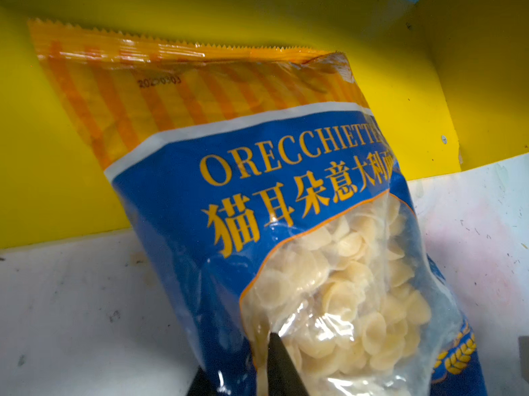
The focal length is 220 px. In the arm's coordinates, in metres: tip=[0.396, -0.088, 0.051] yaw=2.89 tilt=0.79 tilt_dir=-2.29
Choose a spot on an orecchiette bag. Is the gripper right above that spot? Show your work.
Orecchiette bag: pixel (236, 141)
Going straight down, the gripper lands at: (242, 344)
Gap right in the image ≈ -0.008 m
Gap up in the image ≈ 0.080 m
Image right, in the arm's axes = (cos(yaw), sin(yaw)) = (cos(2.89), sin(2.89)) = (-0.969, 0.249)
Image up, in the arm's axes = (-sin(yaw), cos(yaw)) = (-0.249, -0.969)
Move = gap right * image right + gap up * image up = -0.008 * (-0.969, 0.249) + 0.080 * (-0.249, -0.969) = (-0.012, -0.080) m
New position = tip + move = (0.396, -0.088) + (-0.012, -0.080) = (0.384, -0.168) m
Distance to move = sqrt((-0.012)^2 + (-0.080)^2) = 0.081 m
Lined up (within 0.02 m)? 0.081 >= 0.02, so no
